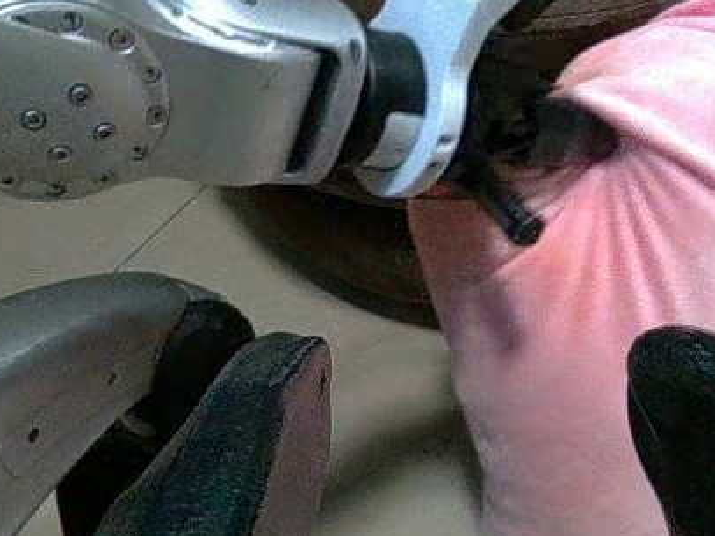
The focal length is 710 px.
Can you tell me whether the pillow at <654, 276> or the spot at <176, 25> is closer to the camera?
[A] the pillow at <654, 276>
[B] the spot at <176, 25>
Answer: [B] the spot at <176, 25>
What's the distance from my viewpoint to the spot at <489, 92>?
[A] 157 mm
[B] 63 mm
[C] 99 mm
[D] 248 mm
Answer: [D] 248 mm
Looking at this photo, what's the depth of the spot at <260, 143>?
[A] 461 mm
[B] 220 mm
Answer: [B] 220 mm
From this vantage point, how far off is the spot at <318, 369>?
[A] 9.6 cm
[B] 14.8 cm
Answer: [A] 9.6 cm
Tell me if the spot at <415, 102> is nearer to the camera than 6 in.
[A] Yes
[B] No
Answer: [B] No
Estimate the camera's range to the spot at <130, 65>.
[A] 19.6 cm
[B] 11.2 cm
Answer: [A] 19.6 cm
